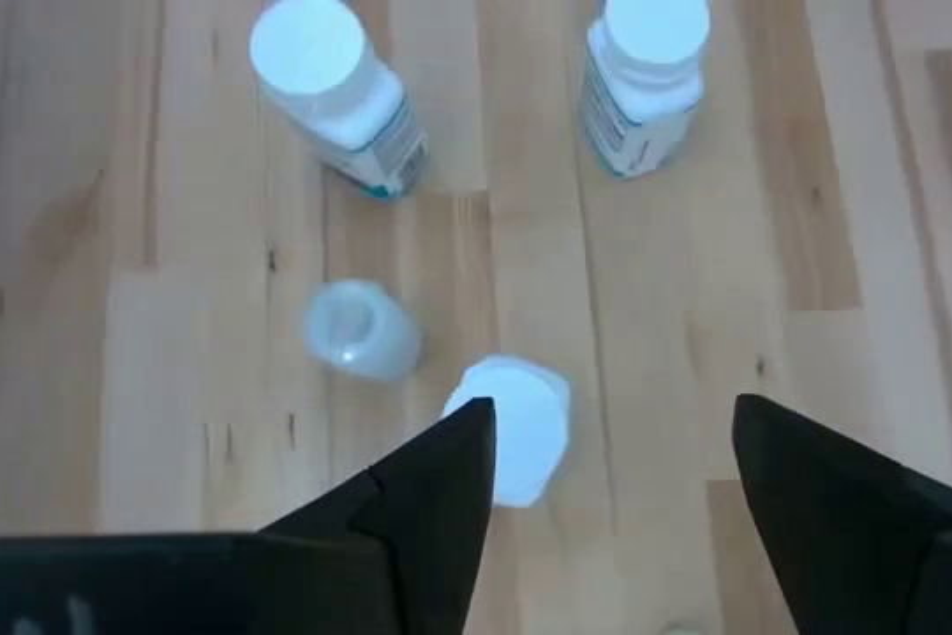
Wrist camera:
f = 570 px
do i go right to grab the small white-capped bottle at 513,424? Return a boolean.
False

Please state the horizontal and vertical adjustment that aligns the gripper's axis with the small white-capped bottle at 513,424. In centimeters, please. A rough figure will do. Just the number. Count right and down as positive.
[-3, 3]

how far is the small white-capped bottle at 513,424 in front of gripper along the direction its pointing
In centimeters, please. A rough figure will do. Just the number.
6

